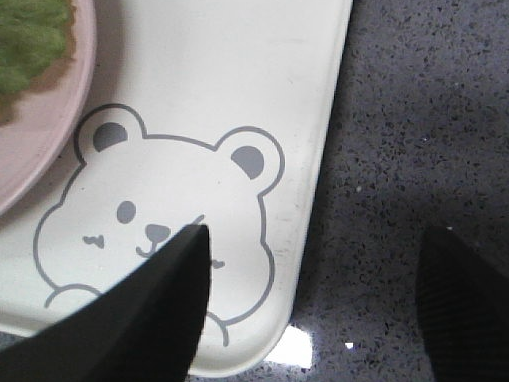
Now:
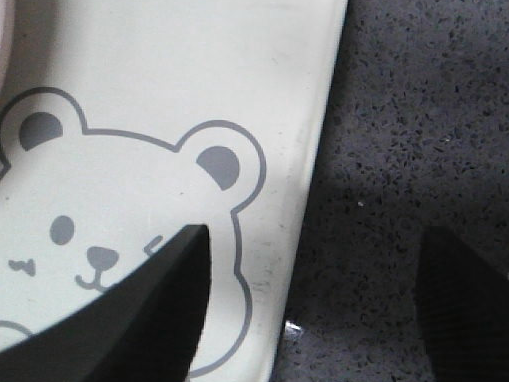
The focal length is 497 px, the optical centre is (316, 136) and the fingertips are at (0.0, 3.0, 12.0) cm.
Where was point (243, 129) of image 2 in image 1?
[266, 132]
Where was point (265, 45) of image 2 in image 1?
[283, 69]
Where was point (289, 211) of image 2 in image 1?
[302, 194]
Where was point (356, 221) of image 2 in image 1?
[355, 203]
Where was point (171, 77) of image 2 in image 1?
[211, 94]
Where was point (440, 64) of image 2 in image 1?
[418, 82]
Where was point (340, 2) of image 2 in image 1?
[340, 37]
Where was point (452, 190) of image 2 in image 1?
[429, 178]
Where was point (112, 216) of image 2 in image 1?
[165, 200]
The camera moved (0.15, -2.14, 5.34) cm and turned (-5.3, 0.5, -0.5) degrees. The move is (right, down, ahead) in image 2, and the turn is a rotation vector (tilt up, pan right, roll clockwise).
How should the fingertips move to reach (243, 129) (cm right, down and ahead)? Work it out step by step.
Match in image 1: (266, 132)
Lens distortion: small
Corrected for the turn = (266, 132) rotated by (5.3, -0.5, 0.5) degrees = (262, 85)
Shift in y = 85 - 129 = -44 px
Pixels from centre = 85 - 136 = -51 px
Depth = (focal length * move down - pixels from centre * move ahead) / shift = (497 * (-2.14) - (-51) * 5.34) / (-44) = (-1063.58 - (-272.34)) / (-44) = -791.24 / (-44) = 18.0 cm
Right of the camera = (x - centre x) * depth / focal length = (243 - 316) * 18.0 / 497 = -2.6 cm
Down from the camera = (y - centre y) * depth / focal length = (129 - 136) * 18.0 / 497 = -0.3 cm
Offset = (right, down, depth) - fingertips = (-2.6, -0.3, 18.0) - (0.0, 3.0, 12.0) = (-2.6, -3.3, 6.0) cm
Between the fingers? no
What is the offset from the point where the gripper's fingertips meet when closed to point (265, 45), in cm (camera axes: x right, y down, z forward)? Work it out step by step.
Match in image 1: (283, 69)
Lens distortion: small
Corrected for the turn = (283, 69) rotated by (5.3, -0.5, 0.5) degrees = (279, 21)
Shift in y = 21 - 45 = -24 px
Pixels from centre = 21 - 136 = -115 px
Depth = (focal length * move down - pixels from centre * move ahead) / shift = (497 * (-2.14) - (-115) * 5.34) / (-24) = (-1063.58 - (-614.1)) / (-24) = -449.48 / (-24) = 18.7 cm
Right of the camera = (x - centre x) * depth / focal length = (265 - 316) * 18.7 / 497 = -1.9 cm
Down from the camera = (y - centre y) * depth / focal length = (45 - 136) * 18.7 / 497 = -3.4 cm
Offset = (right, down, depth) - fingertips = (-1.9, -3.4, 18.7) - (0.0, 3.0, 12.0) = (-1.9, -6.4, 6.7) cm
Between the fingers? no
